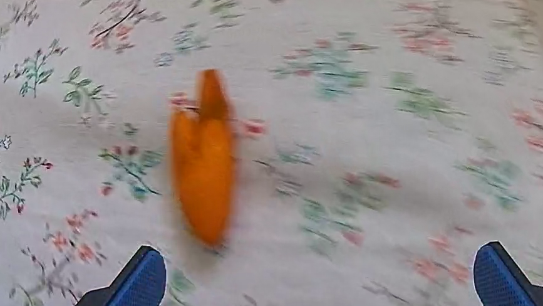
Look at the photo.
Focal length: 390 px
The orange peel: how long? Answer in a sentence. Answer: I'd put the orange peel at 85mm.
